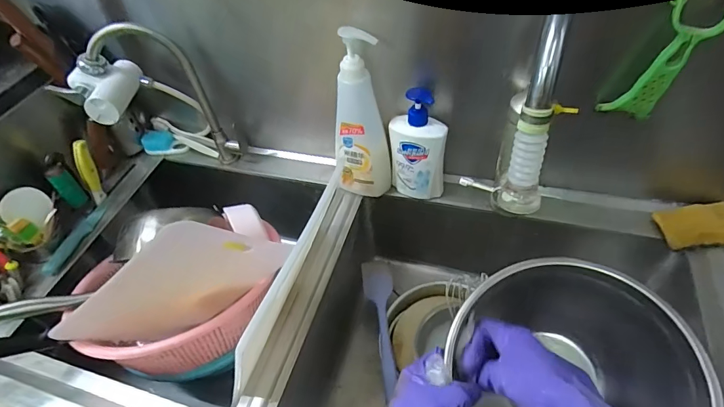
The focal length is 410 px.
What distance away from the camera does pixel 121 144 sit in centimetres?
85.9

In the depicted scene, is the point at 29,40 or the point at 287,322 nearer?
the point at 287,322

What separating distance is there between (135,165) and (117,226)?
161 millimetres

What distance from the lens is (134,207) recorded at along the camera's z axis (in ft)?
2.64

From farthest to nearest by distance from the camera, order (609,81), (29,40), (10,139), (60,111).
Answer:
(60,111), (10,139), (29,40), (609,81)

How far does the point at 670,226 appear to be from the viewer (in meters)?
0.61

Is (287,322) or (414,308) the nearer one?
(287,322)

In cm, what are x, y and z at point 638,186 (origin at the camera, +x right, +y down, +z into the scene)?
(46.3, -2.8, 69.2)

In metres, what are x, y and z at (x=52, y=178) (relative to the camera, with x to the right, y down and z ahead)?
(-0.527, -0.042, 0.703)

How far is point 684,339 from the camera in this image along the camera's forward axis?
349mm

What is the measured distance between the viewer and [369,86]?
62.0 centimetres

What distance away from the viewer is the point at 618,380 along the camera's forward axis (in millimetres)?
429

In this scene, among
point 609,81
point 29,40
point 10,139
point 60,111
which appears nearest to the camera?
point 609,81

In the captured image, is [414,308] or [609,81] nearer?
[609,81]

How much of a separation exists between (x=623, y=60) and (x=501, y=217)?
0.29 m

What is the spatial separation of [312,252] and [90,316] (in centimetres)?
30.7

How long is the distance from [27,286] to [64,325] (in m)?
0.25

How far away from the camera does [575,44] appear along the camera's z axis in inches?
26.14

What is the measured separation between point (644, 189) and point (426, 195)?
37.2 cm

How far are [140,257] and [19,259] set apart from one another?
392mm

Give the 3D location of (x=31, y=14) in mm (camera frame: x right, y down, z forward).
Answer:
(-630, -359, 787)

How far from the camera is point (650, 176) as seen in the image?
0.69 metres

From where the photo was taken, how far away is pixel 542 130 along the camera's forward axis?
0.37 m
